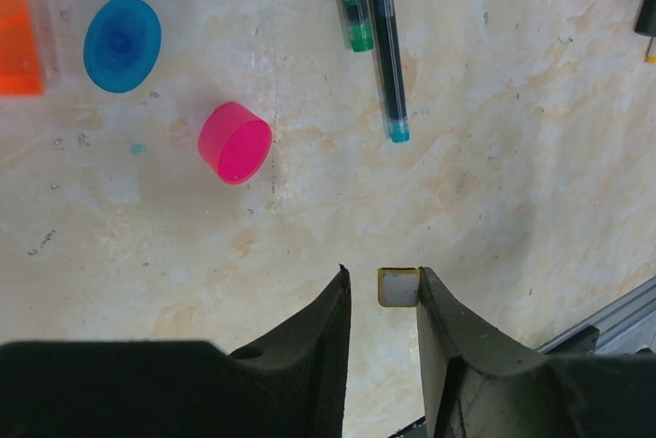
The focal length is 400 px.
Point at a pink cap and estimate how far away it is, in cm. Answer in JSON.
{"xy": [235, 137], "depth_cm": 13.8}
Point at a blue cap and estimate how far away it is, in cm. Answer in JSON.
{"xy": [122, 36], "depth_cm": 11.3}
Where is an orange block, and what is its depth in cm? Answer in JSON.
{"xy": [12, 69], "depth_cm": 11.4}
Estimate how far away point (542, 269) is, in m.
0.356
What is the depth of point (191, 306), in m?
0.187
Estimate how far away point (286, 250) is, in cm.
20.3
